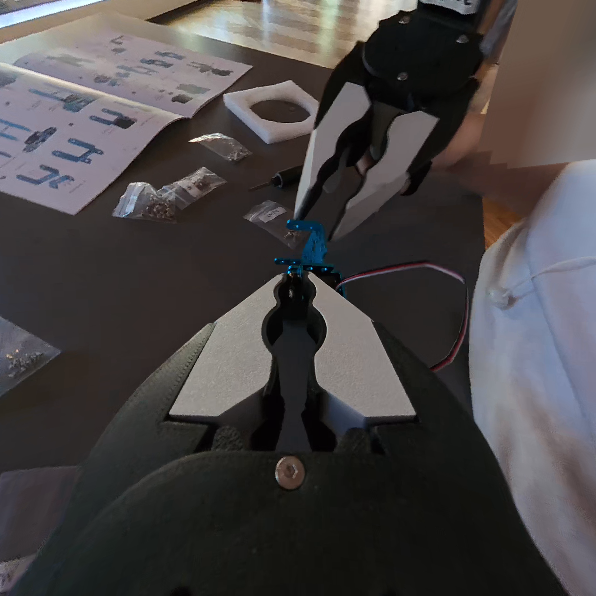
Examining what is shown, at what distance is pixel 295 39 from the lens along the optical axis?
3517 millimetres

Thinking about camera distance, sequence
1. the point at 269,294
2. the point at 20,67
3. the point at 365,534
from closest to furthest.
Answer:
1. the point at 365,534
2. the point at 269,294
3. the point at 20,67

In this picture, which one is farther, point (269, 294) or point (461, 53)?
point (461, 53)

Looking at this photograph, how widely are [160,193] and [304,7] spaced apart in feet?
20.867

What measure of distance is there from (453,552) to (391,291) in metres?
0.200

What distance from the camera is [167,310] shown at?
19.6cm

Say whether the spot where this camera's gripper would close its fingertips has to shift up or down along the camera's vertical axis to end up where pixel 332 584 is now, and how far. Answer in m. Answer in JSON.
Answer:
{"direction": "down", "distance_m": 0.057}

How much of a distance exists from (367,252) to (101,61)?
0.524 metres

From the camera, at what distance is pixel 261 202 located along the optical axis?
0.268 m

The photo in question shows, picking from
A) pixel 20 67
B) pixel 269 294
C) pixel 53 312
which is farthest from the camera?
pixel 20 67

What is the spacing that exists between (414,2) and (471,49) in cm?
670.7

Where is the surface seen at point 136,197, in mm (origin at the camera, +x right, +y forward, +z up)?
(-155, 240, 96)

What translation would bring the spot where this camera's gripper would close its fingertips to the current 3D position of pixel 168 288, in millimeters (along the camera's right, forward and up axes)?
(-106, 53, -7)

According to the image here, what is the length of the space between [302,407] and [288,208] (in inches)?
7.72

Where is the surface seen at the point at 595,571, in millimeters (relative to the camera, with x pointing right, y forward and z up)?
(141, 119, -130)

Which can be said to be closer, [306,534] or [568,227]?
[306,534]

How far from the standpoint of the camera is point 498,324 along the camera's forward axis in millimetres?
179

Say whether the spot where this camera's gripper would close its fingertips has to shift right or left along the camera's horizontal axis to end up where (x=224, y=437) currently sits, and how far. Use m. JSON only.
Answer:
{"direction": "left", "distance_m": 0.017}

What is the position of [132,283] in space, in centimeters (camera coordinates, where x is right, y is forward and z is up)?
(-13.5, 20.5, 1.2)

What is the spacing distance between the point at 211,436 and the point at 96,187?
11.99 inches

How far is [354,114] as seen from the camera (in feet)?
0.561

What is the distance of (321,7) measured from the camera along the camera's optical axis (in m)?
4.397

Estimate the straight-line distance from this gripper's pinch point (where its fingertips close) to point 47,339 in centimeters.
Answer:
18.2

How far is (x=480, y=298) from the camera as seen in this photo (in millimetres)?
210

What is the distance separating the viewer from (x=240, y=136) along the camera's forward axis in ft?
1.078

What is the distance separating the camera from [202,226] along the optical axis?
0.243m
